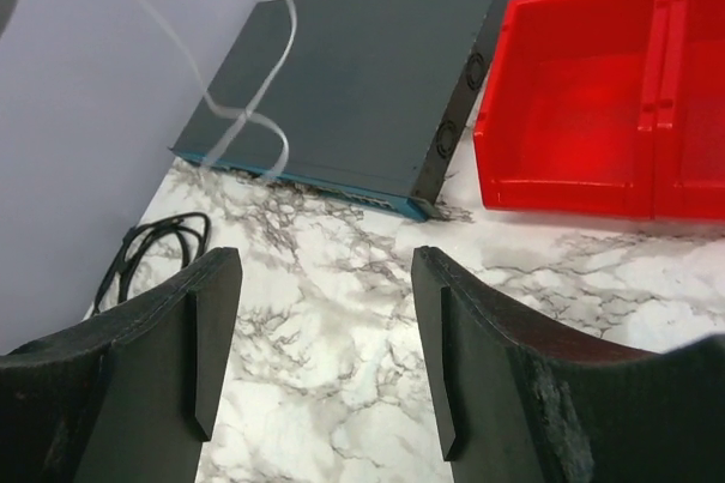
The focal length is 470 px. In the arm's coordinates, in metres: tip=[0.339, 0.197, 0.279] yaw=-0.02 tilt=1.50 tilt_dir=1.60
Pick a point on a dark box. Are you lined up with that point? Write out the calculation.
Dark box: at (366, 74)
Where the gripper would land if lowered vertically: (539, 405)
Offset right in the picture ≈ -0.093 m
Offset up in the picture ≈ 0.352 m
Picture right, in the arm's axes = (cos(yaw), sin(yaw)) = (cos(-0.02), sin(-0.02)) = (1.000, -0.020)
Picture up, in the arm's axes = (-sin(yaw), cos(yaw)) = (0.020, 1.000)
Move = offset right × picture right + offset up × picture up = -0.093 × (1.000, -0.020) + 0.352 × (0.020, 1.000) = (-0.086, 0.354) m
New position = tip + move = (0.339, 0.197) + (-0.086, 0.354) = (0.253, 0.551) m
Distance to move = √((-0.086)² + 0.354²) = 0.364 m
Lined up (within 0.02 m)? 0.364 ≥ 0.02, so no
